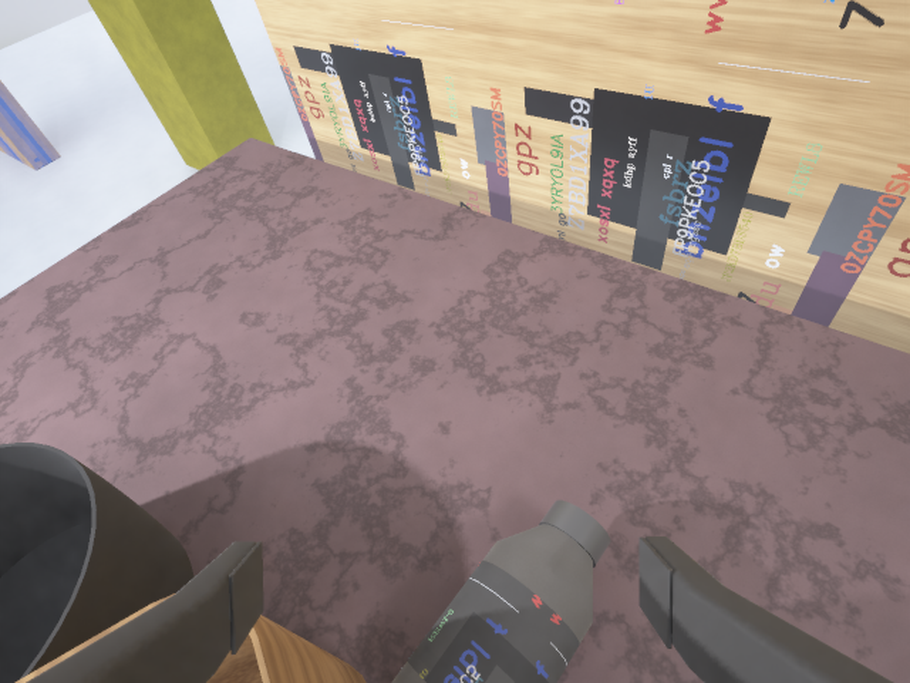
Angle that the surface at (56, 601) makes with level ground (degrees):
0
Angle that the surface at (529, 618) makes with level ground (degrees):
18
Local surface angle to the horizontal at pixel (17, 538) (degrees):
86
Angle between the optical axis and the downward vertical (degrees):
41
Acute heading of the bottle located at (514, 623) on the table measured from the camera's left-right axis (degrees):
50
